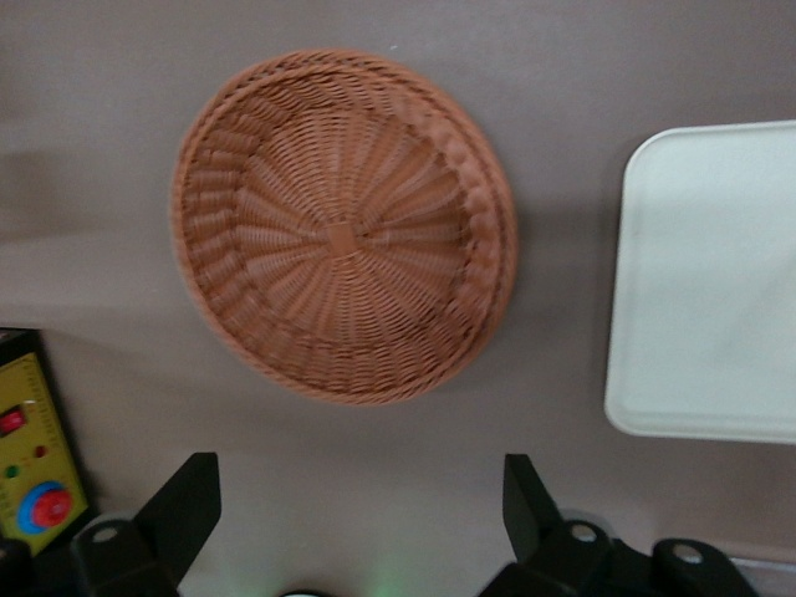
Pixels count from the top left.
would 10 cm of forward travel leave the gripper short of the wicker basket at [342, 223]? Yes.
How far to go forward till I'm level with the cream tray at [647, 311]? Around 25.1 cm.
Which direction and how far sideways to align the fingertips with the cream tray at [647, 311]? Right 22.4 cm.
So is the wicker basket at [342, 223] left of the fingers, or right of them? Left.
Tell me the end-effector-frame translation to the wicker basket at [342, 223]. Left 3.9 cm, then up 7.9 cm, then forward 28.3 cm.
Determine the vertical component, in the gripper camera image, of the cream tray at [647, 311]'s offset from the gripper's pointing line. Up 0.5 cm.
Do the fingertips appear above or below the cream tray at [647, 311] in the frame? Below.
